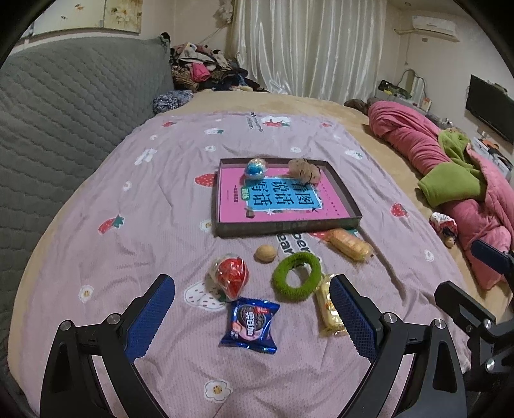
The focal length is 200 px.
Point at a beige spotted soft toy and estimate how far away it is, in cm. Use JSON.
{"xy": [300, 168], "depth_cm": 46.1}
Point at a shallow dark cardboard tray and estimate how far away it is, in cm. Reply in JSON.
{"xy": [225, 230], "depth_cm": 36.0}
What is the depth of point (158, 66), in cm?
97.2
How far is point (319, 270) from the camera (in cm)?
28.0
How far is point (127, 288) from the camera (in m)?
0.259
